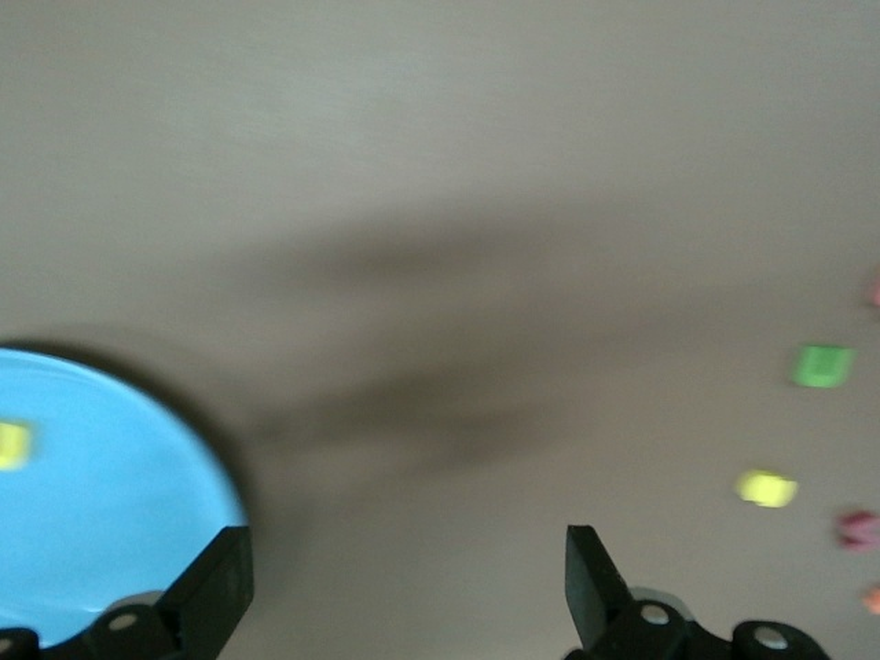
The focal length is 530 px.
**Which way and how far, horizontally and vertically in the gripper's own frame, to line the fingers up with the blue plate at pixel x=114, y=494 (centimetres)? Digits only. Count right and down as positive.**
[-15.7, 2.7]

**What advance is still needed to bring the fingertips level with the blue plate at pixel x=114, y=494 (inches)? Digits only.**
4.0

